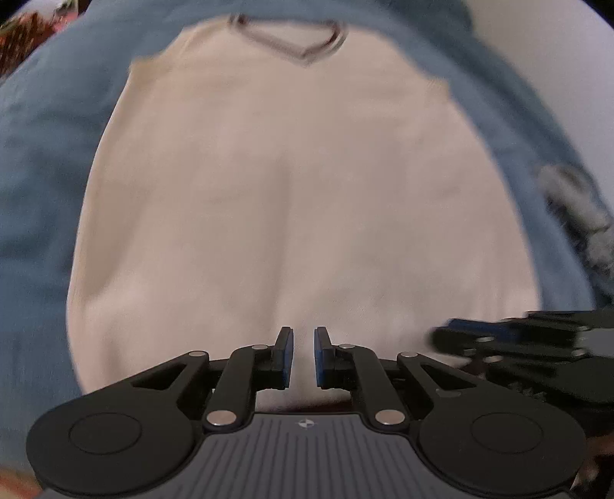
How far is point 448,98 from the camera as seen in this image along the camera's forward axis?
328 millimetres

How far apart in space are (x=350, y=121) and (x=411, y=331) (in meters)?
0.213

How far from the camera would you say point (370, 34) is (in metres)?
0.376

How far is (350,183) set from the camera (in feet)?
0.741

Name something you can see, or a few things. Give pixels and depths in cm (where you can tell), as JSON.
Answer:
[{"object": "plush blue blanket", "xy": [42, 161]}, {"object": "soft cream knit vest", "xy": [299, 200], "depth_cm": 21.3}]

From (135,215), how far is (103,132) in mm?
103

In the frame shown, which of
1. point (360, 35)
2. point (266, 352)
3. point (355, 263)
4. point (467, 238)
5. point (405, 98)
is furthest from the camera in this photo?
point (360, 35)

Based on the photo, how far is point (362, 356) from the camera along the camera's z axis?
0.101 meters

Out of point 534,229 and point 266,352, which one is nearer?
point 266,352

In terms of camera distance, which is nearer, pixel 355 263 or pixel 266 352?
pixel 266 352

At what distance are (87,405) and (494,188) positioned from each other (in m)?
0.386

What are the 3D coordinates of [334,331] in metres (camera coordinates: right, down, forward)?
(0.017, 0.039, 0.180)

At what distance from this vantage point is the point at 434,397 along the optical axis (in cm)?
6.8

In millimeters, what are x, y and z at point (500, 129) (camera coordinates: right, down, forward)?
(311, -227, 341)

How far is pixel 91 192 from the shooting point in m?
0.167

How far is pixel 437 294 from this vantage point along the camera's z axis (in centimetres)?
21.4

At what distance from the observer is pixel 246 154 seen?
0.225 m

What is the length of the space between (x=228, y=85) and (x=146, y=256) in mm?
225
